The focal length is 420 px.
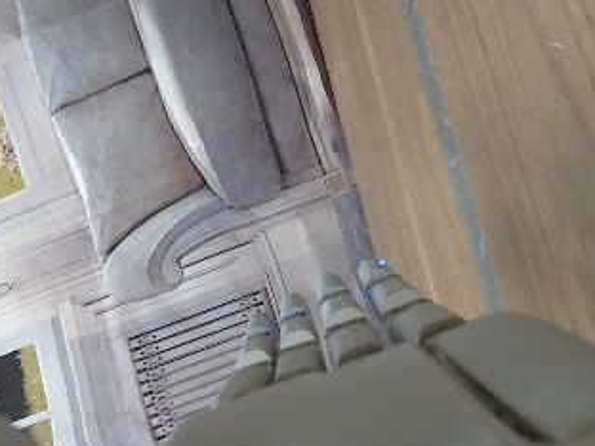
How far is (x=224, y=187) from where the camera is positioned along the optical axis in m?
0.544

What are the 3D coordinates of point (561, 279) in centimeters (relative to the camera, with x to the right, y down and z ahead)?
(11.4, 2.4, 21.0)

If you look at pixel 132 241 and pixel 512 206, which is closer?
pixel 512 206

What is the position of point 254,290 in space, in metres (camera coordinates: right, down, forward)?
(-0.057, 0.079, 0.528)

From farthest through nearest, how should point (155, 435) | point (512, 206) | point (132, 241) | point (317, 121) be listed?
point (317, 121) > point (132, 241) > point (155, 435) > point (512, 206)

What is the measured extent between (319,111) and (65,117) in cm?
33.8

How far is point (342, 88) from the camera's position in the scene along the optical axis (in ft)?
1.715

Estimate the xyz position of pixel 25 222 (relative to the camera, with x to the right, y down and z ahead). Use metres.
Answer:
(-0.373, -0.003, 0.531)

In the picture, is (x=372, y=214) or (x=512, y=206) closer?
(x=512, y=206)

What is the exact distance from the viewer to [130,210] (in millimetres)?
539

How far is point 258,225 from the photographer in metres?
0.542

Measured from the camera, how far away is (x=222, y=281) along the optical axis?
1.726ft

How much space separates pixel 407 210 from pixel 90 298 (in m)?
0.393

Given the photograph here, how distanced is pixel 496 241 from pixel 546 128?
0.248ft

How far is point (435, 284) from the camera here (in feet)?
1.212

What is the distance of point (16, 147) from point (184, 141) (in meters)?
0.232

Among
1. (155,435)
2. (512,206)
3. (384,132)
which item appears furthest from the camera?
(155,435)

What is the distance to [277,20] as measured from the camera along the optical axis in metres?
0.586

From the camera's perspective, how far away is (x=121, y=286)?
1.689 ft

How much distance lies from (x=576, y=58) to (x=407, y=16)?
0.506 ft

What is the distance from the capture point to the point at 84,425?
473mm

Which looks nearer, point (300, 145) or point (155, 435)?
point (155, 435)

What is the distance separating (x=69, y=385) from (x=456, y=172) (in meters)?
0.481
